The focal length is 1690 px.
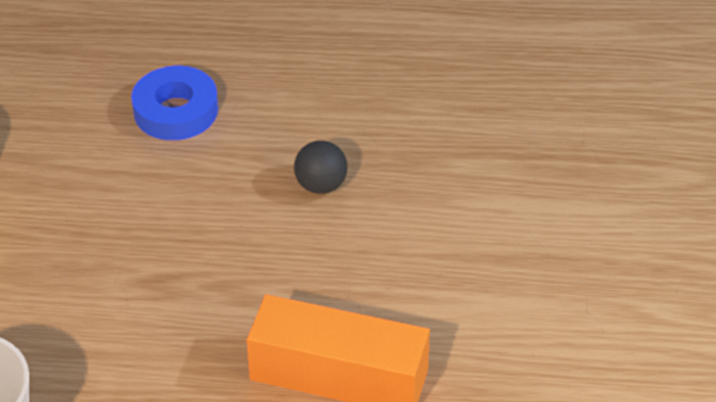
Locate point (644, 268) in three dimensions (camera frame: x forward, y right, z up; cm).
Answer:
(129.0, 21.6, -5.1)

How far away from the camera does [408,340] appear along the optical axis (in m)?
1.181

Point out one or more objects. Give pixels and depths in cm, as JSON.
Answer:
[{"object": "ball", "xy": [321, 167], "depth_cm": 131.4}]

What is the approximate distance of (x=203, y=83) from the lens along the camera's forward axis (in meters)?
1.407

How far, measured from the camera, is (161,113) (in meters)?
1.382

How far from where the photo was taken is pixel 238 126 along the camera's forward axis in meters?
1.398

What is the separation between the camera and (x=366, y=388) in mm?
1185

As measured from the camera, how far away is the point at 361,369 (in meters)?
1.171

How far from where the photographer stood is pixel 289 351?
3.867 feet

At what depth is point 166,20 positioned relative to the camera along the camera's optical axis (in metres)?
1.492
